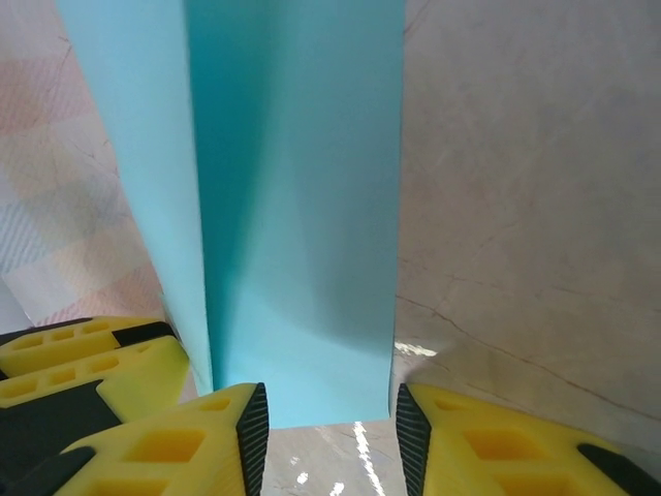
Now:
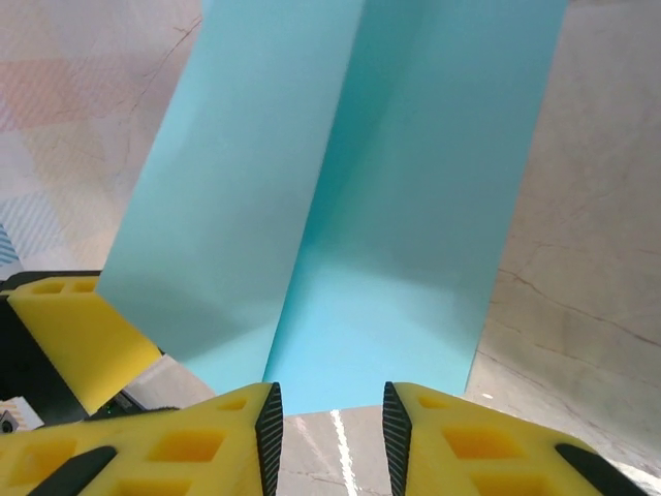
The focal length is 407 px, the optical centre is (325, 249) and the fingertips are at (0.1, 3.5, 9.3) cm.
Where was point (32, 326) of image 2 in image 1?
out of view
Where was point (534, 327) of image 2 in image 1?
[461, 365]
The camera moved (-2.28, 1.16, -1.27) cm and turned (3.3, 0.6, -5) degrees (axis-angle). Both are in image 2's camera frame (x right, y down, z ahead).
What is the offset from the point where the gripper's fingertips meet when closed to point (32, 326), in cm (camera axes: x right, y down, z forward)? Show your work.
In image 1: out of view, so can't triangulate
Depth ≈ 13.4 cm
Right of the camera ≈ -9.8 cm
Down from the camera ≈ 2.5 cm
From the fingertips = (right, down, depth) - fingertips = (-9.8, 2.5, 13.4) - (0.1, 3.5, 9.3) = (-9.9, -1.0, 4.1) cm
If I closed now, would that point be between the fingertips? no
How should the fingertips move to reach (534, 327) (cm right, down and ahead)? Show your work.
In image 1: (461, 365)
Lens distortion: small
Without the rotation = (461, 365) rotated by (-3.3, -0.6, 5) degrees = (447, 402)
Parallax in x = 447 - 534 = -87 px
Pixels from centre = 447 - 325 = 122 px
Depth = (focal length * move right - pixels from centre * move ahead) / parallax = (407 * (-2.28) - 122 * (-1.27)) / (-87) = (-927.96 - (-154.94)) / (-87) = -773.02 / (-87) = 8.9 cm
Right of the camera = (x - centre x) * depth / focal length = (534 - 325) * 8.9 / 407 = 4.6 cm
Down from the camera = (y - centre y) * depth / focal length = (327 - 249) * 8.9 / 407 = 1.7 cm
From the fingertips = (right, down, depth) - fingertips = (4.6, 1.7, 8.9) - (0.1, 3.5, 9.3) = (4.5, -1.8, -0.4) cm
If I closed now, would that point be between the fingertips? maybe
